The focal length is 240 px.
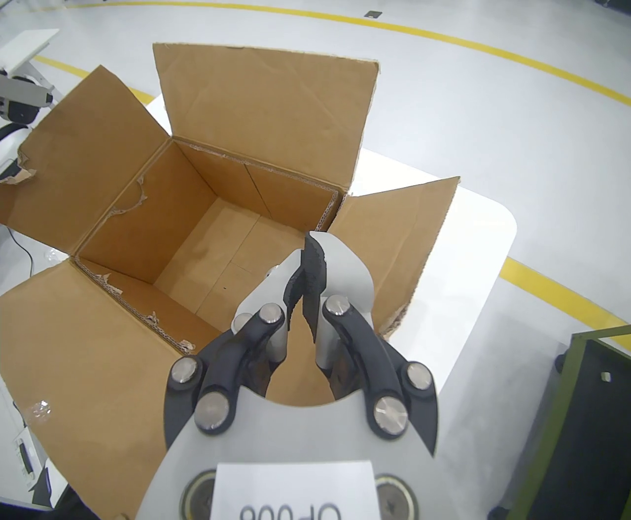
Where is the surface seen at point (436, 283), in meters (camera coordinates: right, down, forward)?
(0.210, 0.054, 0.384)

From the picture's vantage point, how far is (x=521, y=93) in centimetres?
129.8

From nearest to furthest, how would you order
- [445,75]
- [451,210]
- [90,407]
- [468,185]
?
[90,407], [451,210], [468,185], [445,75]

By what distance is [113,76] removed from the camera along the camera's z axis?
11.27 inches

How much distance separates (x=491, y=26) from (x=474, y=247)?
2360mm

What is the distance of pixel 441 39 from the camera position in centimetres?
157.4

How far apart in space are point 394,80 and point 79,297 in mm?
1858

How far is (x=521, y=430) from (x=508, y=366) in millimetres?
208

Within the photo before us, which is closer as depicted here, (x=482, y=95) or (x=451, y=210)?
(x=451, y=210)

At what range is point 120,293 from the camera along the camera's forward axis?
0.284m

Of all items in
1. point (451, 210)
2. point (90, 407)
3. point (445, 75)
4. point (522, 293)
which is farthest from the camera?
point (445, 75)

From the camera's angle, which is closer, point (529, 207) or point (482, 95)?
point (529, 207)

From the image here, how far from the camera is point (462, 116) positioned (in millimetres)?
1282

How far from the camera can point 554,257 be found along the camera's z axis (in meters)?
0.932

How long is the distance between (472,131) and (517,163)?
288 mm

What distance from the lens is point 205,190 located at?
470 mm

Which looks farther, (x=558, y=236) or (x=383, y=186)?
(x=558, y=236)

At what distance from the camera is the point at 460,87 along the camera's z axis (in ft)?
4.490

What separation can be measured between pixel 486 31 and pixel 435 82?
0.801 meters

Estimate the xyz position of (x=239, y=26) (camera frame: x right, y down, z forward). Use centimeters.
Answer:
(-63.7, -204.6, 200.1)

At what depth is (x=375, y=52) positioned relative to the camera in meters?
1.596

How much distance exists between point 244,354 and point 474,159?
1487 mm

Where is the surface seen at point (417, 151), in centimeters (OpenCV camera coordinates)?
(57.9, -53.7, 123.7)
